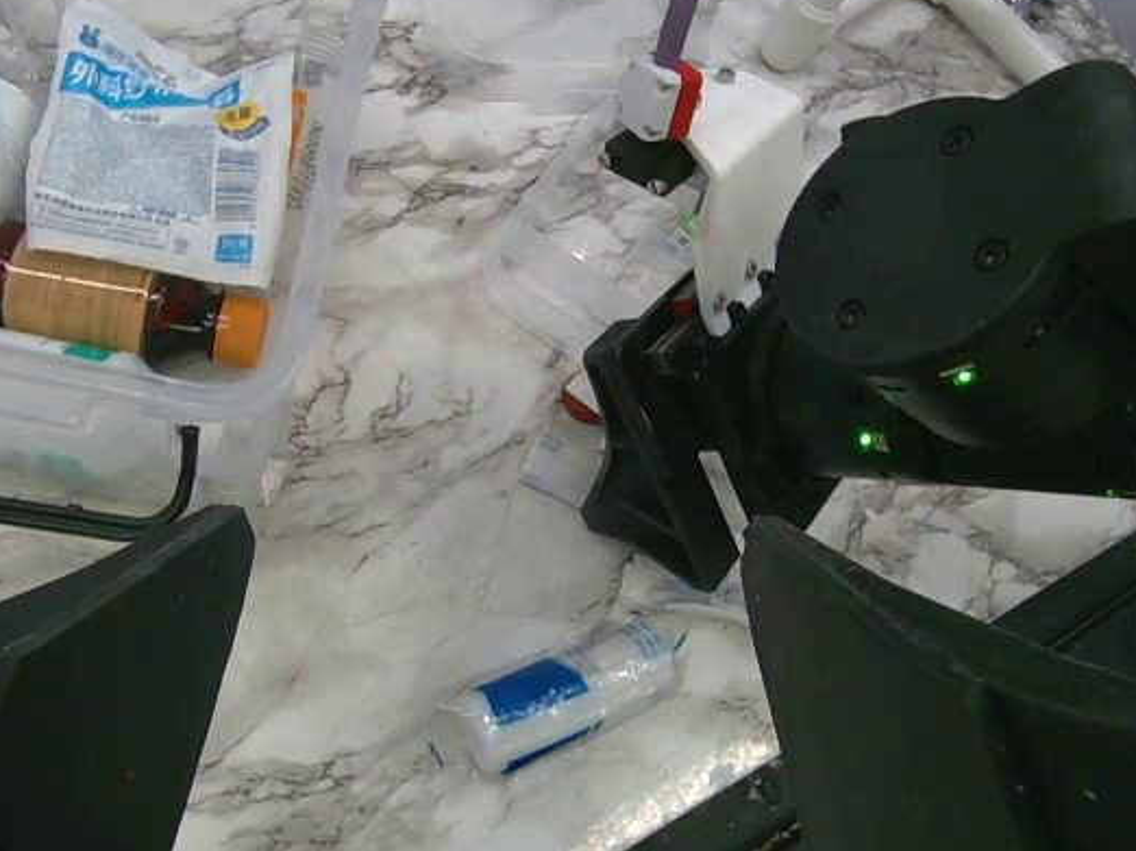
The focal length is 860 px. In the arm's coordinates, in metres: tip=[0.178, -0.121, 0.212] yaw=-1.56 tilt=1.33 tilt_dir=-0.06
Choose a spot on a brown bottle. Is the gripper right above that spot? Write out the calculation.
Brown bottle: pixel (109, 305)
Going straight down, the gripper lands at: (358, 701)
Error right in the image ≈ -0.107 m
Error up in the image ≈ 0.127 m
Image right, in the arm's axes = (cos(yaw), sin(yaw)) = (cos(-1.56), sin(-1.56)) = (0.011, -1.000)
Image up, in the arm's axes = (-sin(yaw), cos(yaw)) = (1.000, 0.011)
Move = error right × image right + error up × image up = -0.107 × (0.011, -1.000) + 0.127 × (1.000, 0.011) = (0.126, 0.108) m
Goal = tip + move = (0.178, -0.121) + (0.126, 0.108) = (0.304, -0.013) m
Distance to move = √(0.126² + 0.108²) = 0.166 m
Lined up (within 0.02 m)? 0.166 ≥ 0.02, so no
